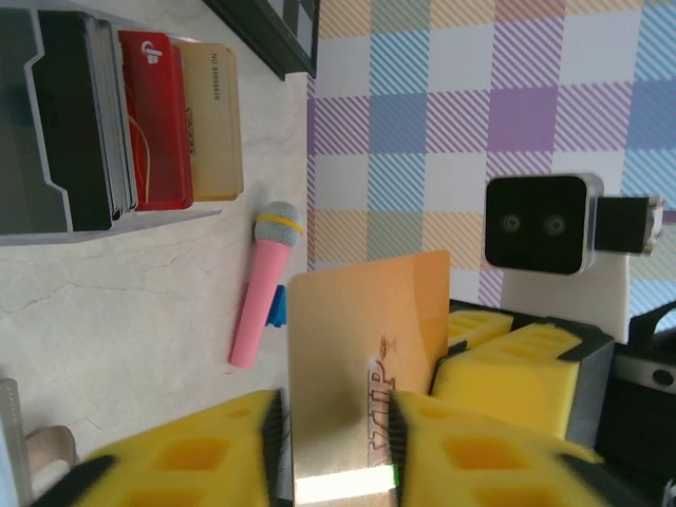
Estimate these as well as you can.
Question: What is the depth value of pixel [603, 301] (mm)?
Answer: 164 mm

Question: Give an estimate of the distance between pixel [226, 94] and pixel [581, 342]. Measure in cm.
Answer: 21.5 cm

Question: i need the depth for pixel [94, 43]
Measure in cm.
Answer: 17.7 cm

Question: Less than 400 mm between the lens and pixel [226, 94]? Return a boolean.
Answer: true

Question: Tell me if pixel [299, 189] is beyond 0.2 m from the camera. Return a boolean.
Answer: true

